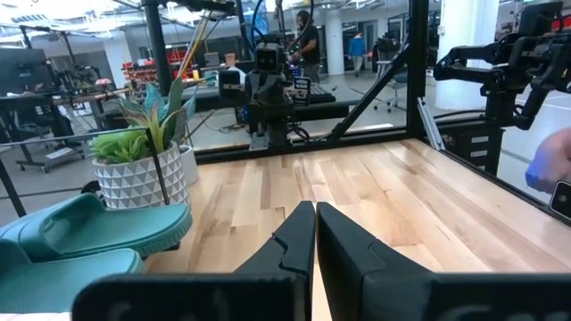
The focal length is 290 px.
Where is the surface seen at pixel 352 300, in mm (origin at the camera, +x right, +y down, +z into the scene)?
(14, 31, 64)

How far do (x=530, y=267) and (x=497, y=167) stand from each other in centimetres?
53.3

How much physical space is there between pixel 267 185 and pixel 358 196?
193 mm

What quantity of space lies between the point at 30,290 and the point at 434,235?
473mm

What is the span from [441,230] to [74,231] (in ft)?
1.628

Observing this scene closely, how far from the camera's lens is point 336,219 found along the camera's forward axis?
0.088 metres

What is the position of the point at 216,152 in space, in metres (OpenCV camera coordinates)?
(-0.204, -0.032, 0.823)

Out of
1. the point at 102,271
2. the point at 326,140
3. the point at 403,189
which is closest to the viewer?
the point at 102,271

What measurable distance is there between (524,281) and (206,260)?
42.1cm

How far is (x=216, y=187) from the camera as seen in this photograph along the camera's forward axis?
2.074 feet

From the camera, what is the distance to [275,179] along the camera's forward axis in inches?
24.84

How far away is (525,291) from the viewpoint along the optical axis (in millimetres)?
35

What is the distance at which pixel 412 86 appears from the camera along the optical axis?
739 mm

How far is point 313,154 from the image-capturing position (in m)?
0.740

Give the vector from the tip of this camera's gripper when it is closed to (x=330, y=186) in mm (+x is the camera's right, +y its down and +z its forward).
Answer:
(73, 27, 457)

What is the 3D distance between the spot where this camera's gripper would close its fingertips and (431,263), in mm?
303

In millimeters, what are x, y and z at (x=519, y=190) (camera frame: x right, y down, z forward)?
(374, 44, 462)

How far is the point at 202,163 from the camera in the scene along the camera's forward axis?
2.569 ft

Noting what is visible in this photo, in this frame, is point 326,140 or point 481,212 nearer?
point 481,212

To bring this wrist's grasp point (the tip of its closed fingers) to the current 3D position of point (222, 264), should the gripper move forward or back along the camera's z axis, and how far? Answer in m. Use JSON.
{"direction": "forward", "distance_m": 0.289}

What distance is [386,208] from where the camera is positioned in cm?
46.9

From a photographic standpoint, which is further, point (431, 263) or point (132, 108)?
point (132, 108)

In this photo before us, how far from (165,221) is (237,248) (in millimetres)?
110

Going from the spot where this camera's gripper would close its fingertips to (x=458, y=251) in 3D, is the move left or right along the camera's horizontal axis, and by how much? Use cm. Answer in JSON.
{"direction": "right", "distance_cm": 20.2}

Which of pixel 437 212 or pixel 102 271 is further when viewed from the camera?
pixel 437 212

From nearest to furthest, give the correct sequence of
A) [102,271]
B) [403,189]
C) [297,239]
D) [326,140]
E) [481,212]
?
1. [297,239]
2. [102,271]
3. [481,212]
4. [403,189]
5. [326,140]

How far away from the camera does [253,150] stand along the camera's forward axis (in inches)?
30.55
